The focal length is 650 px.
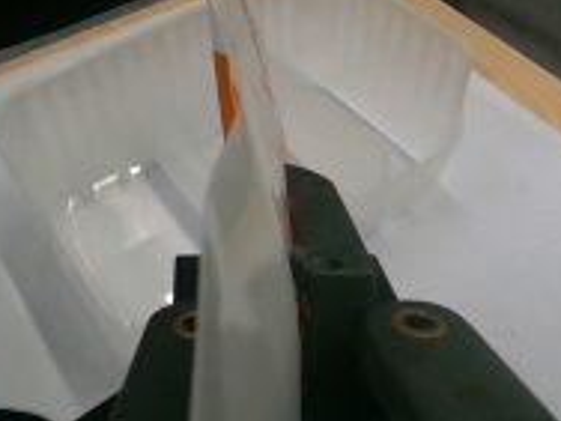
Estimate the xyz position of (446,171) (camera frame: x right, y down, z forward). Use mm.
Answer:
(101, -24, 413)

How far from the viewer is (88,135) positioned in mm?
373

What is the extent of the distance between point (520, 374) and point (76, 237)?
9.86 inches

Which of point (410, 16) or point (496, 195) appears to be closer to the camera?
point (410, 16)

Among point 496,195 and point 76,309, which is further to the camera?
point 496,195

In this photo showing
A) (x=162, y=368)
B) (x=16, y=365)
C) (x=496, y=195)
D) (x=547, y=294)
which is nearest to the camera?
(x=162, y=368)

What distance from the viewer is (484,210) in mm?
395

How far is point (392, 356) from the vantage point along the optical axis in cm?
6.8

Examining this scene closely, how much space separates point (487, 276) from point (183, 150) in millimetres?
196

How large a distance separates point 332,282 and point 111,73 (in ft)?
1.02

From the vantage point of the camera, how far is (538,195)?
0.40 meters

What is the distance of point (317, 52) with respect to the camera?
44.3 cm

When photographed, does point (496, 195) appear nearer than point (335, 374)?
No

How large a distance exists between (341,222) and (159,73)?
1.008ft

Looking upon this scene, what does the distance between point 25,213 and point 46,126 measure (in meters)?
0.07

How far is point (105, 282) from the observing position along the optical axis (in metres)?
0.36

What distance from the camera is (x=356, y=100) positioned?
1.448 ft

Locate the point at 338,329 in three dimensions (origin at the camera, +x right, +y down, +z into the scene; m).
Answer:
(0.007, 0.014, 0.079)

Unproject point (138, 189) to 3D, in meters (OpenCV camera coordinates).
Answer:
(-0.090, -0.013, 0.401)

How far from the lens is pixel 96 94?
0.36 m

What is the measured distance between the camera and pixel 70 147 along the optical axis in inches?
14.56

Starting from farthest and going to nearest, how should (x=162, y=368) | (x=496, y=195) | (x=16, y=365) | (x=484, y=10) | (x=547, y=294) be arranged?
1. (x=484, y=10)
2. (x=496, y=195)
3. (x=547, y=294)
4. (x=16, y=365)
5. (x=162, y=368)

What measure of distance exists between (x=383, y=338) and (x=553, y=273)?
32.7 cm
